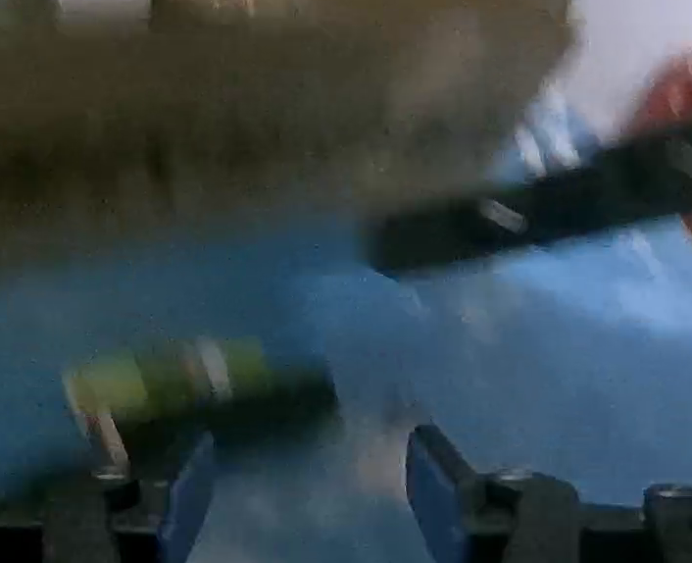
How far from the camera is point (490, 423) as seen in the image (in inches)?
11.28

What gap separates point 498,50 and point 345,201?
90 mm

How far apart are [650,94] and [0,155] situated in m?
1.385

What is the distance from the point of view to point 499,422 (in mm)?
288

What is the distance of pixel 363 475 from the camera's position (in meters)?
0.250

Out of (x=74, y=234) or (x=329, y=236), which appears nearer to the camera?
(x=74, y=234)

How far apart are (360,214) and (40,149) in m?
0.158

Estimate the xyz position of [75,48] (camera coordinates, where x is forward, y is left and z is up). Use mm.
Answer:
(174, 70, 61)

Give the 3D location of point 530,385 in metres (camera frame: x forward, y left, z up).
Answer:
(0.308, -0.080, -0.045)

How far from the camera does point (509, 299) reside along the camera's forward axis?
13.39 inches

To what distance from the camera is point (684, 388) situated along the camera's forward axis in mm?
350

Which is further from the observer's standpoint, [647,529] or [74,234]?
[74,234]

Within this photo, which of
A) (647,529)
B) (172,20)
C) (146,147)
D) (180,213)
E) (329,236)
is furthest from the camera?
(329,236)

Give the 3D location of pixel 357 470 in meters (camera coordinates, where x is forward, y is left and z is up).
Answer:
(0.249, -0.004, -0.066)

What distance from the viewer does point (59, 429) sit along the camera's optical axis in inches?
8.54

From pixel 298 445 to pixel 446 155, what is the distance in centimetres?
14.4

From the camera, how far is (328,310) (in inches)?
11.55

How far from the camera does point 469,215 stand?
0.701 feet

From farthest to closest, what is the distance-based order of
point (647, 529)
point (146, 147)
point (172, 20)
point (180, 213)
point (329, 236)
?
point (329, 236) → point (180, 213) → point (146, 147) → point (172, 20) → point (647, 529)

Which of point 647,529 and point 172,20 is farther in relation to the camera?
point 172,20

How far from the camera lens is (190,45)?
19.3 cm

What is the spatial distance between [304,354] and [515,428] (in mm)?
92

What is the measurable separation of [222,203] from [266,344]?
5.5 cm
